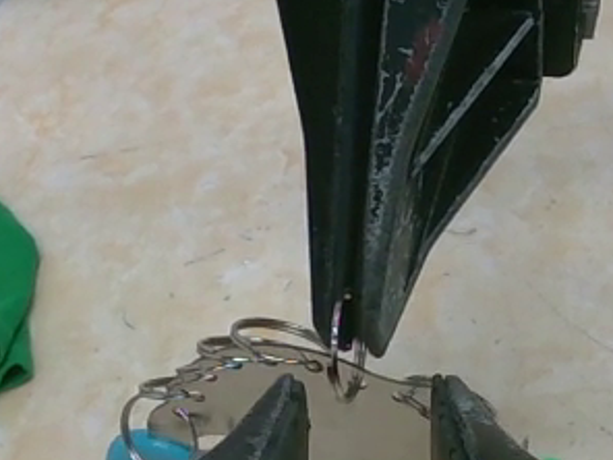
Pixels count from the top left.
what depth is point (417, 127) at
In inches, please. 6 in
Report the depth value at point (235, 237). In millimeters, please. 469 mm
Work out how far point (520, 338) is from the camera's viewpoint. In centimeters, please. 36 cm
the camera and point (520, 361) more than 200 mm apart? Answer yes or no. Yes
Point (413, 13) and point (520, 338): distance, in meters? 0.24 m
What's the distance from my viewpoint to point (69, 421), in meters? 0.41 m
